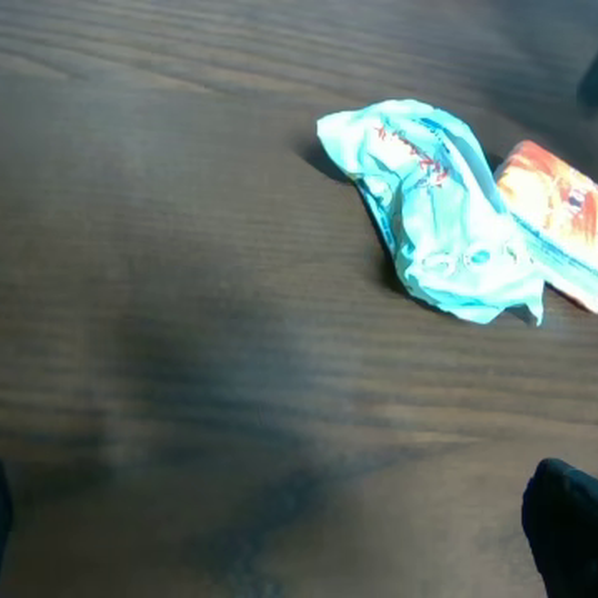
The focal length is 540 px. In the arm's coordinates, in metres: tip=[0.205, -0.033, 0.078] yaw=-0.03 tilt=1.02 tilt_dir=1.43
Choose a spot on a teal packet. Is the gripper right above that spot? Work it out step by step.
Teal packet: pixel (402, 148)
Where the gripper would land: (205, 550)
Offset right in the image ~ 0.069 m
Offset up in the image ~ 0.151 m
Image right, in the arm's axes = (cos(yaw), sin(yaw)) = (cos(-0.03), sin(-0.03)) = (1.000, -0.030)
Image up, in the arm's axes = (-sin(yaw), cos(yaw)) = (0.030, 1.000)
Move = offset right * image right + offset up * image up = 0.069 * (1.000, -0.030) + 0.151 * (0.030, 1.000) = (0.074, 0.149) m
Goal = tip + move = (0.205, -0.033) + (0.074, 0.149) = (0.279, 0.116) m
Distance to move = sqrt(0.074**2 + 0.149**2) = 0.166 m
Lined up (within 0.02 m)? 0.166 >= 0.02, so no
